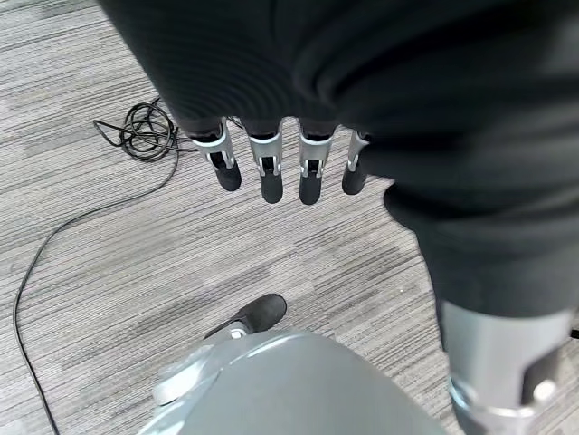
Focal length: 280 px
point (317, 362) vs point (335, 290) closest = Point (317, 362).
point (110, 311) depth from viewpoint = 55.0 cm.
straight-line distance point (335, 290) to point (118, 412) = 48.4 cm.
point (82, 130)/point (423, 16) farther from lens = Point (82, 130).
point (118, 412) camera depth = 53.5 cm.
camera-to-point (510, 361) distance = 7.6 cm.
